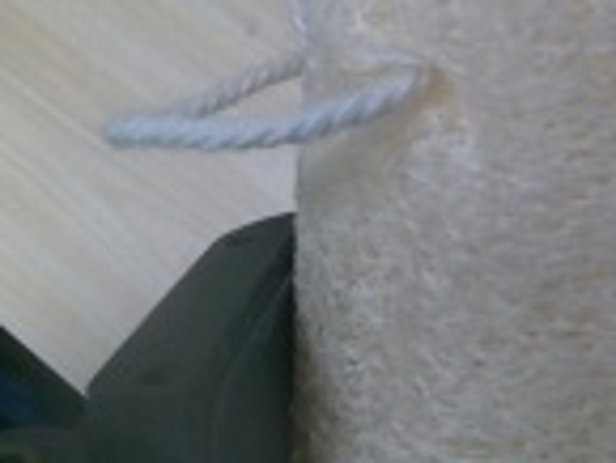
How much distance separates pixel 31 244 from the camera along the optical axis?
36.6cm

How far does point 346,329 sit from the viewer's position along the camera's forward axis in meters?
0.077

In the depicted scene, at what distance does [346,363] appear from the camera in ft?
0.255

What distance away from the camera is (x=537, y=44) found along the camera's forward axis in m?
0.065

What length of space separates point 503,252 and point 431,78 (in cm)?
1.4

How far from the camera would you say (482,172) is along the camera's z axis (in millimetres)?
68

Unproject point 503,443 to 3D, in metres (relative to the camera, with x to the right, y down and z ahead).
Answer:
(0.015, 0.016, 0.070)

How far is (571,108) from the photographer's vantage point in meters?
0.064

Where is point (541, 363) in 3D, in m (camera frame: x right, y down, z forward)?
(0.017, 0.010, 0.068)

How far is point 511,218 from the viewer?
0.067 metres

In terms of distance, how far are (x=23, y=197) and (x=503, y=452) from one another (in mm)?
318

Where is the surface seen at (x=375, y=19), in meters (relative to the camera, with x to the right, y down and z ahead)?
(0.005, -0.016, 0.072)

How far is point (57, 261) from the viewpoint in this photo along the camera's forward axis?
0.361 m

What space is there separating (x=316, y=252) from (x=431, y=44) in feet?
0.068

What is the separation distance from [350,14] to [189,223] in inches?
10.18

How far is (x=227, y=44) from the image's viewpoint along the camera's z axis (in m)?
0.310
